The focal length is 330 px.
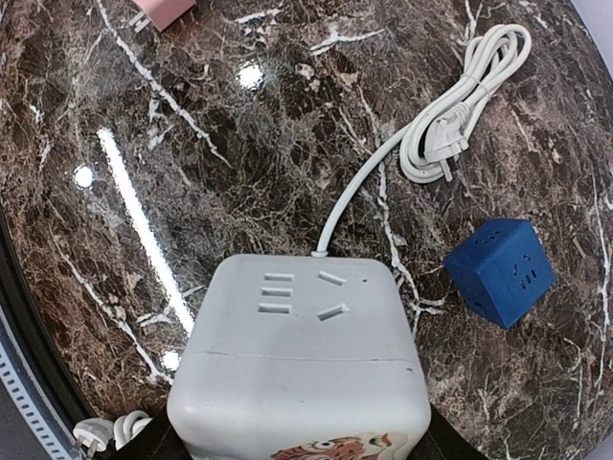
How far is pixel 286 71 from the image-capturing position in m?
0.245

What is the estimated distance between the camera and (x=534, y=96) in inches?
9.77

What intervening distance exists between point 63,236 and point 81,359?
12.0cm

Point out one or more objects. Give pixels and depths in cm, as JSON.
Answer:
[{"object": "white cube adapter", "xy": [302, 355], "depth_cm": 6.6}, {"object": "blue cube adapter", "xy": [498, 270], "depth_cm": 19.5}, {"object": "plug", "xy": [460, 110], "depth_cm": 21.6}]

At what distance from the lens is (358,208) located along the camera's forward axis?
0.826 feet

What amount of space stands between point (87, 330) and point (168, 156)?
0.581 ft

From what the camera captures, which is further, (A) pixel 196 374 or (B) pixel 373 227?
(B) pixel 373 227

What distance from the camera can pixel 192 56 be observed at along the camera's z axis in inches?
9.59

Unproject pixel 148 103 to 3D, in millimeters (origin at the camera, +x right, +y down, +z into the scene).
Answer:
(-126, -107, 245)

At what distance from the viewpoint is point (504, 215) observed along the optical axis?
0.832 feet

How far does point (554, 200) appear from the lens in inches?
9.98

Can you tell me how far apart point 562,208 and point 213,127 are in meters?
0.337

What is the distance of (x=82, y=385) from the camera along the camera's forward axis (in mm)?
256

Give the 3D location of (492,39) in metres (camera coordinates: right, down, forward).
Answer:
(0.163, -0.160, 0.209)

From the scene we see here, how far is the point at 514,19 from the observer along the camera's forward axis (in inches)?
9.59

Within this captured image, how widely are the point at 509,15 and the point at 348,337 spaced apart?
369mm

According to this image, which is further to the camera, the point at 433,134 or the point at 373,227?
the point at 373,227

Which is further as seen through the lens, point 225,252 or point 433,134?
point 225,252
